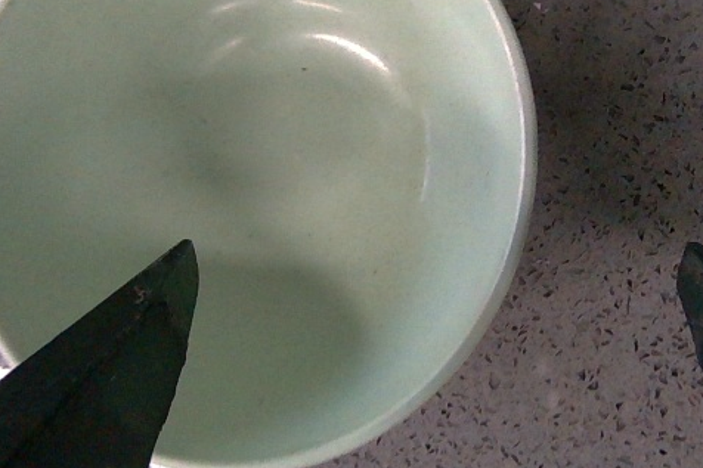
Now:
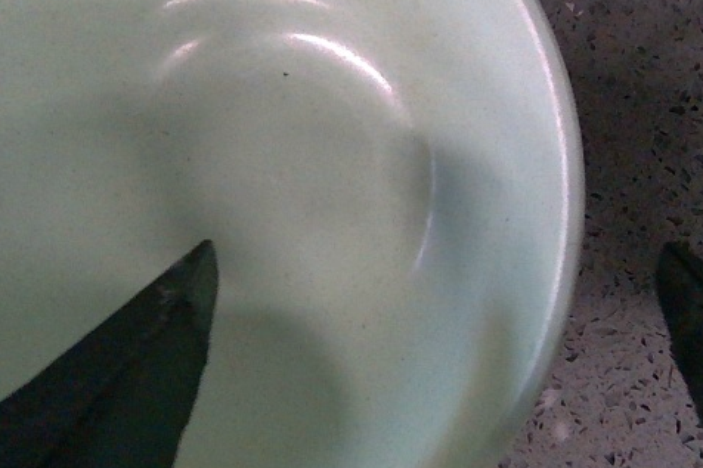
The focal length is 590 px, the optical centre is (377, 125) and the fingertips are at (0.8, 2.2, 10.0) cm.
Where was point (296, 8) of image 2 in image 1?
[312, 13]
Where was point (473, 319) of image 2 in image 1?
[460, 264]
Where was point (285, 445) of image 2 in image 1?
[314, 367]
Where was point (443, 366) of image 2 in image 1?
[439, 300]
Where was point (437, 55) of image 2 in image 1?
[429, 49]
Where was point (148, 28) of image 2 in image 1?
[189, 34]
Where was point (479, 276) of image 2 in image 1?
[464, 229]
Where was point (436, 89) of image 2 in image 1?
[428, 76]
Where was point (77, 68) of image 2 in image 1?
[132, 69]
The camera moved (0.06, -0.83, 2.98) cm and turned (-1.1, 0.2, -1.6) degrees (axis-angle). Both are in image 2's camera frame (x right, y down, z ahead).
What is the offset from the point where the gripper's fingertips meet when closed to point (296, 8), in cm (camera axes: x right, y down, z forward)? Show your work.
Same point in image 1: (312, 13)
Lens distortion: small
With the camera's turn undone = (312, 13) rotated by (1.1, -0.2, 1.6) degrees = (313, -1)
Parallax in x = 313 - 296 = 17 px
Pixels from centre = 313 - 377 = -64 px
Depth = (focal length * move right - pixels from centre * move ahead) / parallax = (590 * 0.06 - (-64) * 2.98) / 17 = (35.4 - (-190.72)) / 17 = 226.12 / 17 = 13.3 cm
Right of the camera = (x - centre x) * depth / focal length = (296 - 377) * 13.3 / 590 = -1.8 cm
Down from the camera = (y - centre y) * depth / focal length = (8 - 125) * 13.3 / 590 = -2.6 cm
Offset = (right, down, depth) - fingertips = (-1.8, -2.6, 13.3) - (0.8, 2.2, 10.0) = (-2.6, -4.8, 3.3) cm
Between the fingers? no
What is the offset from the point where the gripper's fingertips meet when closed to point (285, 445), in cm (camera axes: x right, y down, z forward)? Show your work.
Same point in image 1: (314, 367)
Lens distortion: small
With the camera's turn undone = (314, 367) rotated by (1.1, -0.2, 1.6) degrees = (306, 352)
Parallax in y = 352 - 445 = -93 px
Pixels from centre = 352 - 125 = 227 px
Depth = (focal length * move down - pixels from centre * move ahead) / parallax = (590 * (-0.83) - 227 * 2.98) / (-93) = (-489.7 - 676.46) / (-93) = -1166.16 / (-93) = 12.5 cm
Right of the camera = (x - centre x) * depth / focal length = (285 - 377) * 12.5 / 590 = -1.9 cm
Down from the camera = (y - centre y) * depth / focal length = (445 - 125) * 12.5 / 590 = 6.8 cm
Offset = (right, down, depth) - fingertips = (-1.9, 6.8, 12.5) - (0.8, 2.2, 10.0) = (-2.7, 4.6, 2.5) cm
Between the fingers? no
